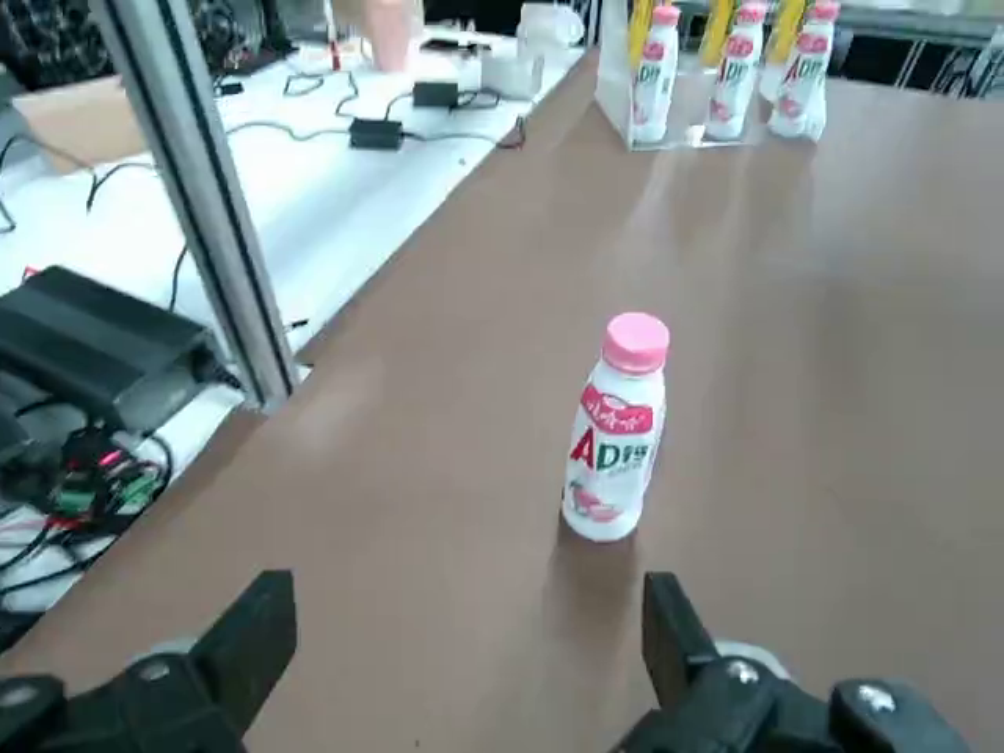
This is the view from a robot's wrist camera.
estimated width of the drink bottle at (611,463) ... 61 mm
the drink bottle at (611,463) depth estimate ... 427 mm
